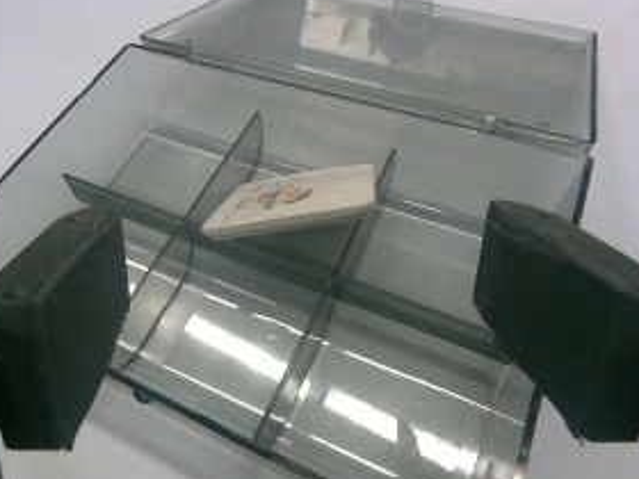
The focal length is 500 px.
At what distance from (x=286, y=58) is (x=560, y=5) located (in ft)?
0.487

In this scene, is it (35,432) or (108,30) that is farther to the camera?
(108,30)

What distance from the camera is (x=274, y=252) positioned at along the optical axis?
6.66 inches

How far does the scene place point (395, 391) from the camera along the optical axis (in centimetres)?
16.7

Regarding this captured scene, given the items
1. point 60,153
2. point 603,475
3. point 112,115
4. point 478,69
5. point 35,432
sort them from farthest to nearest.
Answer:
point 478,69, point 112,115, point 60,153, point 603,475, point 35,432

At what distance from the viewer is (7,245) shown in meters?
0.172

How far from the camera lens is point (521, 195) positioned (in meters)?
0.191

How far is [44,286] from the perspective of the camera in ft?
0.213

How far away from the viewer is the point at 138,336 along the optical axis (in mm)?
177

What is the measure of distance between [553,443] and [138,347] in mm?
140

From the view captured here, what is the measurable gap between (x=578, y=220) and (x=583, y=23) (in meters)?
0.170

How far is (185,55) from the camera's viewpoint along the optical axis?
0.197m

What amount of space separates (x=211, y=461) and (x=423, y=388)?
7.3 cm

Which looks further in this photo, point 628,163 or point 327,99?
point 628,163

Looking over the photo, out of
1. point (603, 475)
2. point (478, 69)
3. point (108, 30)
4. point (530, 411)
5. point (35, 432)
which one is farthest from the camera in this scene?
point (108, 30)

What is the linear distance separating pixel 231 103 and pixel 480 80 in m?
0.122

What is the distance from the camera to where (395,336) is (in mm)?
176

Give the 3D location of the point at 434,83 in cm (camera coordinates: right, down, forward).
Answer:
(5.5, -7.6, 24.8)

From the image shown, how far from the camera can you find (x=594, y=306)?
7.7 cm

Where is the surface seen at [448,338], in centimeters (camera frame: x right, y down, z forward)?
(4.1, 3.2, 16.5)

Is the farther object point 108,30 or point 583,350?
point 108,30

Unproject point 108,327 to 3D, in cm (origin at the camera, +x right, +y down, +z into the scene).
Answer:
(-3.8, 1.6, 8.5)

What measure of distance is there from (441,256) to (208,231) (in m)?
0.089
